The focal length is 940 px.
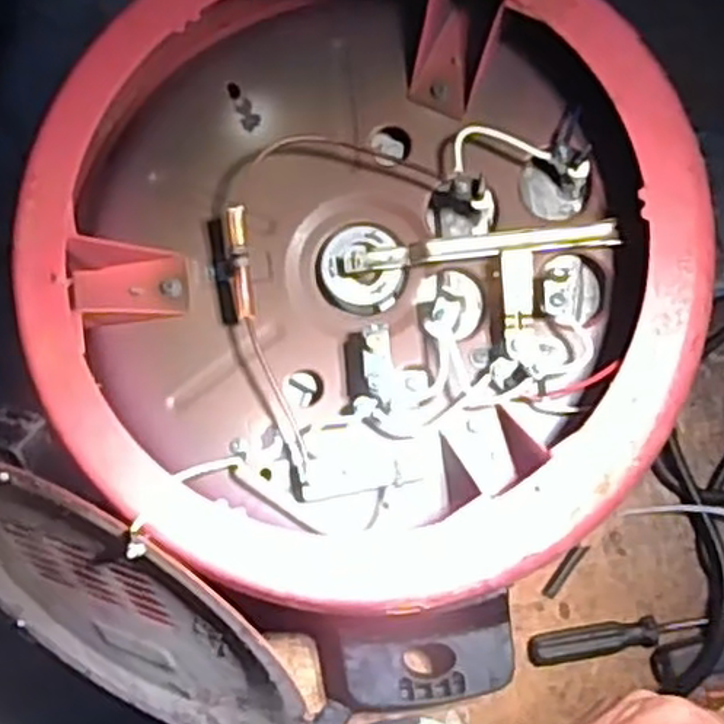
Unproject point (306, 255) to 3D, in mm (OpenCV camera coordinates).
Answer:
(-27, -52, 477)

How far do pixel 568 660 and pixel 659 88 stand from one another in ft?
1.106

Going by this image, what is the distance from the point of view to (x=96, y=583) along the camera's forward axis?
1.663 ft

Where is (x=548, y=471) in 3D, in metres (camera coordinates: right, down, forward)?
(0.081, 0.048, 0.399)

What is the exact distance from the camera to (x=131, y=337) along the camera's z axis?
1.592ft

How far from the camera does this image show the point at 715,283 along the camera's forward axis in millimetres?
422

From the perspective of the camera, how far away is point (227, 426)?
0.471 metres

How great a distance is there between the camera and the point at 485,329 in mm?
462

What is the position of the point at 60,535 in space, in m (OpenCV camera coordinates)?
(-0.153, 0.090, 0.482)

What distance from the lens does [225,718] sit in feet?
1.838

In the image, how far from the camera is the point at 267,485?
462 millimetres

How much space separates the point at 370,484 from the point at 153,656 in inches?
7.70

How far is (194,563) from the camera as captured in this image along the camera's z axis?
0.418 metres

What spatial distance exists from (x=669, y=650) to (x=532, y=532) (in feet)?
0.750

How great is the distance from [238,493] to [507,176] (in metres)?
0.207

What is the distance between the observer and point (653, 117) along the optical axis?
0.420 m

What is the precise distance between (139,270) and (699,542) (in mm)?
373
